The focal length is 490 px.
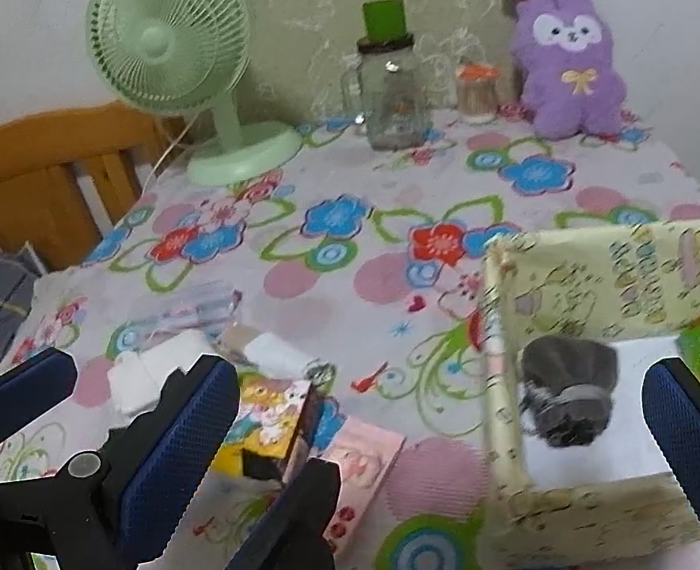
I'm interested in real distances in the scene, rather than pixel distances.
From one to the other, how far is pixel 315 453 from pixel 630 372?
20.1cm

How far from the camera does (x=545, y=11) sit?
1.725 ft

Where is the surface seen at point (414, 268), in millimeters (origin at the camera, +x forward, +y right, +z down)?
(408, 54, -14)

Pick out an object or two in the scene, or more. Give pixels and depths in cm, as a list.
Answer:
- floral table [349, 298]: 39.7 cm
- patterned box [602, 512]: 13.6 cm

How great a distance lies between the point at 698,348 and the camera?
233 millimetres

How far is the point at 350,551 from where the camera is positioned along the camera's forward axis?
0.236 meters

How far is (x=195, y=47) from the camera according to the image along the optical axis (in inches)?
18.75

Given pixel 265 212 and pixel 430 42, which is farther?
pixel 430 42

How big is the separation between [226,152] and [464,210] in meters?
0.362

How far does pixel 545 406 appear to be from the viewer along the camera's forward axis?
232mm

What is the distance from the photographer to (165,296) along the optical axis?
17.83 inches

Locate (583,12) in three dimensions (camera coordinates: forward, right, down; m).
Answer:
(0.514, 0.298, -0.356)

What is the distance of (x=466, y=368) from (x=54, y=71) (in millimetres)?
889

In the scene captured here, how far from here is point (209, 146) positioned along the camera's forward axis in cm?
69.2

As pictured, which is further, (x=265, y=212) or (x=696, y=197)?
(x=265, y=212)

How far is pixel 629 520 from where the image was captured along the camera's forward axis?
0.142 m

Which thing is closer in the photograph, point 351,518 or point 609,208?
point 351,518

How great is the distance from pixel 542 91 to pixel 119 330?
54.2 centimetres
